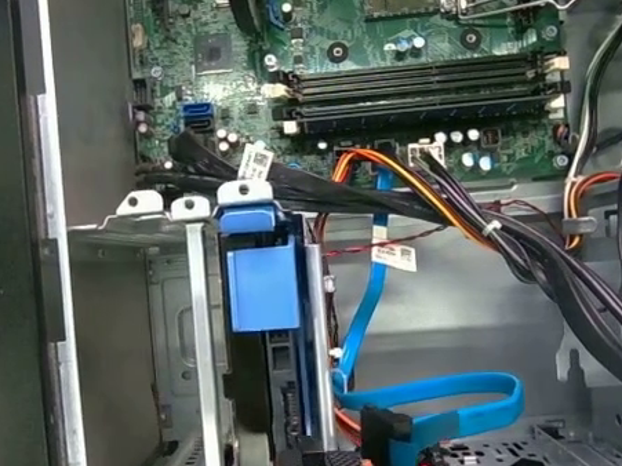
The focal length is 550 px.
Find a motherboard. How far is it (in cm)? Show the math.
Pixel: (308, 44)
Endpoints: (131, 56), (563, 56)
Size in pixels = 563 - 131 = 432 px
Physical size ~ 24.1 cm
Depth = focal length * physical size / size in pixels = 550 * 24.1 / 432 = 30.7 cm
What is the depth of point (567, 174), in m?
0.31
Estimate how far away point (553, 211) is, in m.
0.31
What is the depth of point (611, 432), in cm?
28.8
